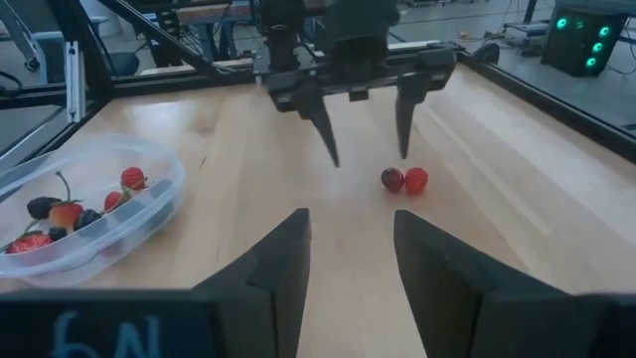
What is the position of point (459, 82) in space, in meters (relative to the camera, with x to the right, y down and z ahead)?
(0.251, -0.175, 0.582)

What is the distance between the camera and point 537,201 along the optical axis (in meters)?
0.323

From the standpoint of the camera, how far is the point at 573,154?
0.373 m

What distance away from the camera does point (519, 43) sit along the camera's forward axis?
3324 millimetres

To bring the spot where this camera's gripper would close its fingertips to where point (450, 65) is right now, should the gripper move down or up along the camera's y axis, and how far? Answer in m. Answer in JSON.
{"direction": "up", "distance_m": 0.131}

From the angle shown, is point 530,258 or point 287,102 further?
point 287,102

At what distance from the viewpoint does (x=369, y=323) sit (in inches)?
8.79

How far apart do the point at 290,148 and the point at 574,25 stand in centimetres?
327.8

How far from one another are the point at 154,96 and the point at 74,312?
691 mm

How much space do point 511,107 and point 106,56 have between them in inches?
28.99

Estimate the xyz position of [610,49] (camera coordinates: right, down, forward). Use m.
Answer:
(2.287, -1.026, 2.535)

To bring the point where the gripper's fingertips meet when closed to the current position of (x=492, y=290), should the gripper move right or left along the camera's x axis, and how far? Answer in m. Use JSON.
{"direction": "right", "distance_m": 0.021}

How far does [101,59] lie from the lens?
0.598m

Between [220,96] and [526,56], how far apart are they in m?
3.699

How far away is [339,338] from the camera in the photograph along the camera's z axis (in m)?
0.215

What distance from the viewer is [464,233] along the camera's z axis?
0.296 m

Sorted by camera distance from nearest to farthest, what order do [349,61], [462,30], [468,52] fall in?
[349,61]
[468,52]
[462,30]

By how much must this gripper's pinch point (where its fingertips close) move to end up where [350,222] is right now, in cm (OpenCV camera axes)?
(1.9, 2.3, 21.0)

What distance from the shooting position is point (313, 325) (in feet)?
0.735

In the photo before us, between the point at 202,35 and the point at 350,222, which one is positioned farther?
the point at 202,35

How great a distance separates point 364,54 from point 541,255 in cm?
23.3

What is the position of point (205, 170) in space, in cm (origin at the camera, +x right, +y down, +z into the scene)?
(-14.4, -1.2, 40.9)

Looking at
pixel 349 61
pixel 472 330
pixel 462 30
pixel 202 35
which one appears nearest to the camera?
pixel 472 330

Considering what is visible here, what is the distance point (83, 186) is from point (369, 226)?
1.095 feet

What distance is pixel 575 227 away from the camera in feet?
0.958

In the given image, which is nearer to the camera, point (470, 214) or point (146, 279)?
point (146, 279)

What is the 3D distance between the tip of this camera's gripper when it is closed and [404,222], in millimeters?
20
